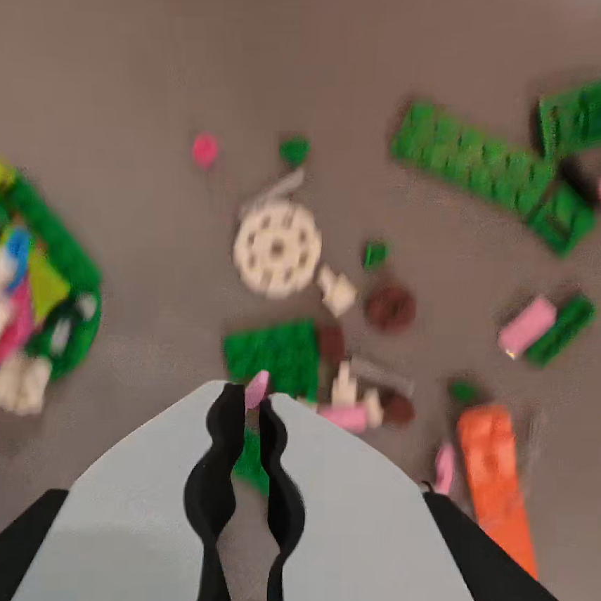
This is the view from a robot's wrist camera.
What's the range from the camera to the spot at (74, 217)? 0.203 m
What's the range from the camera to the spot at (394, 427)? 0.202 m
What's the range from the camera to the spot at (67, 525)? 0.078 m
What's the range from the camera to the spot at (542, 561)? 0.201 m
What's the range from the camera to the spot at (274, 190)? 0.197 m
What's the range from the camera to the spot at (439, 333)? 0.200 m
